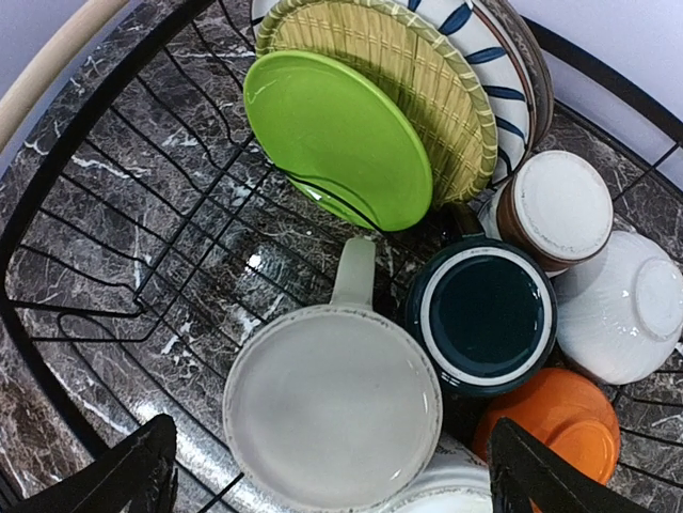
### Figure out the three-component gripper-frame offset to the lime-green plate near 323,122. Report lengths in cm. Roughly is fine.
Left: 1 cm, up: 7 cm and forward: 18 cm.

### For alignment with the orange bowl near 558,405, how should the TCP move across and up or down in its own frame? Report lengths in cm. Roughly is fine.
Right: 14 cm and down: 8 cm.

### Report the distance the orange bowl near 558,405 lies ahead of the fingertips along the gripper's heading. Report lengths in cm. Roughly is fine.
7 cm.

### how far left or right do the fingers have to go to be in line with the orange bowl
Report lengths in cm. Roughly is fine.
Right: 14 cm.

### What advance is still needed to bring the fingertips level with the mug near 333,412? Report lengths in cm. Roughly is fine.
2 cm.

